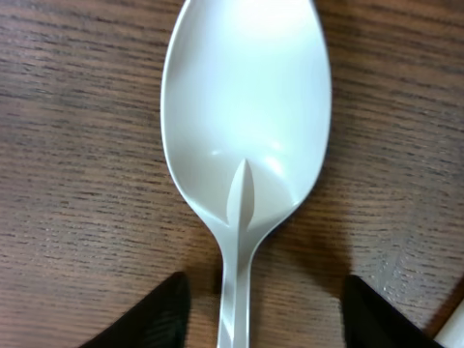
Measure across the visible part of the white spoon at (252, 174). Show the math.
Physical size ≈ 3.7 cm
Opposite edges: (171, 174), (318, 174)
Apparent size = 318 − 171 = 147 px
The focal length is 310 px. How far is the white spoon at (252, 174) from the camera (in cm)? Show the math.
Distance from the camera = focal length × physical size ÷ apparent size = 310 × 3.7 ÷ 147 = 7.8 cm
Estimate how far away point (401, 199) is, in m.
0.088
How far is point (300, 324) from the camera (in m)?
0.104
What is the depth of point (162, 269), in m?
0.097
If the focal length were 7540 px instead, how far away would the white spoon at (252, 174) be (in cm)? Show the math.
Distance from the camera = focal length × physical size ÷ apparent size = 7540 × 3.7 ÷ 147 = 189.8 cm
